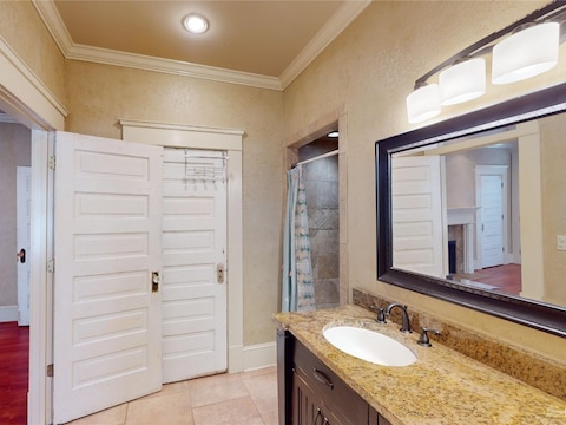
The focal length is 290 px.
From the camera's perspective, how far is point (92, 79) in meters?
2.13

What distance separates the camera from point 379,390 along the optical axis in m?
0.92

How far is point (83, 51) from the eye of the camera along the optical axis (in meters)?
2.06

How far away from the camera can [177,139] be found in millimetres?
2378

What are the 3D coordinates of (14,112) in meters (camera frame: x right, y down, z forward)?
(-1.50, -0.55, 1.42)

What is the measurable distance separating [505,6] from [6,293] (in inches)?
209

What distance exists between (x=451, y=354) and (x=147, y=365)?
6.76 feet

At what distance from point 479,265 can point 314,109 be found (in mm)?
1578

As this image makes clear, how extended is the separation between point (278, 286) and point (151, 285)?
119cm

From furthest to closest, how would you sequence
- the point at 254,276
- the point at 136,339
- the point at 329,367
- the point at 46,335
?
the point at 254,276 → the point at 136,339 → the point at 46,335 → the point at 329,367

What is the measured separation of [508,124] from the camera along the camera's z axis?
110 cm

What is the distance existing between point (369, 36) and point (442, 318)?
1547 millimetres

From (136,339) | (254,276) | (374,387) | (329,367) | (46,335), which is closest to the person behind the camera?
(374,387)

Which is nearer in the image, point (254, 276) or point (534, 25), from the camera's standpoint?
point (534, 25)

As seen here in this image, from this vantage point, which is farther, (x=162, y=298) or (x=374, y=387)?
(x=162, y=298)

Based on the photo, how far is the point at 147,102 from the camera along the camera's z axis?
2.30 metres

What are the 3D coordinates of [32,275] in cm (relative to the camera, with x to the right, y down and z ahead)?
(-166, 42, 170)

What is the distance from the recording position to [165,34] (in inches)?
78.1

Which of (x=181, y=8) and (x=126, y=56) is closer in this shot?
(x=181, y=8)

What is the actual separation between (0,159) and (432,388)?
16.3 feet

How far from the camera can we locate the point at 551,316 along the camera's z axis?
1.00 m

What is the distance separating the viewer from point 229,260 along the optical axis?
256cm

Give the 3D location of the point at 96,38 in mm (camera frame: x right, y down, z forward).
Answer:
(-1395, -1289, 1964)
